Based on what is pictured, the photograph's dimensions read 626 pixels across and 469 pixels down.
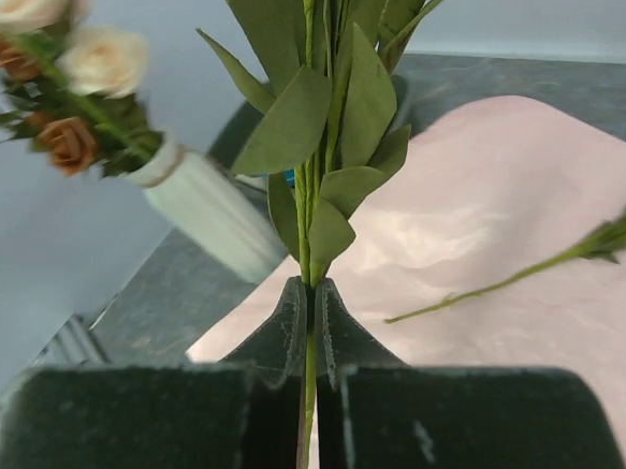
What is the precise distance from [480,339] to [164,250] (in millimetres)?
561

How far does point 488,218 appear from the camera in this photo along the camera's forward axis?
0.465 metres

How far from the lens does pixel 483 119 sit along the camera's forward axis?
1.678 feet

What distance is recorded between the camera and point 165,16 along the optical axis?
724 millimetres

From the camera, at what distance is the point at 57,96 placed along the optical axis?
36.9 cm

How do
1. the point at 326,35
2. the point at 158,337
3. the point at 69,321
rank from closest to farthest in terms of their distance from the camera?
the point at 326,35
the point at 158,337
the point at 69,321

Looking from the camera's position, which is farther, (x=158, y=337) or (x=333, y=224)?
(x=158, y=337)

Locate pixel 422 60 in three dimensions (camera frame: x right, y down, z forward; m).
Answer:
(0.184, -0.292, 0.694)

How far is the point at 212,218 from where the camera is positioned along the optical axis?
19.36 inches

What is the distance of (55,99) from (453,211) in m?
0.418

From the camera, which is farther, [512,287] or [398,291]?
[398,291]

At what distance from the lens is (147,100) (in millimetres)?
749

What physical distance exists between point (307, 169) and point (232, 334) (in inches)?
17.75

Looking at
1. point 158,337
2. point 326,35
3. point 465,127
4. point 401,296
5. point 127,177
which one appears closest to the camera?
point 326,35

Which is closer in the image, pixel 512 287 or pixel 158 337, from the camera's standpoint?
pixel 512 287

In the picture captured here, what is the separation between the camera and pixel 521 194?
1.509 ft

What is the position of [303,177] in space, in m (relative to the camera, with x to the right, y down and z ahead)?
(-0.003, -0.017, 0.126)

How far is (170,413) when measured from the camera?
3.2cm

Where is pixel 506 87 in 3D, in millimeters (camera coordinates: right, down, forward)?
(268, -204, 572)

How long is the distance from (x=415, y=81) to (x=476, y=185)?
27.2 centimetres

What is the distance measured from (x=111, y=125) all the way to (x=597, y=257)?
474 millimetres

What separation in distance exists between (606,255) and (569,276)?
0.123 feet

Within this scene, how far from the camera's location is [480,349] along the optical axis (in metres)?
0.405
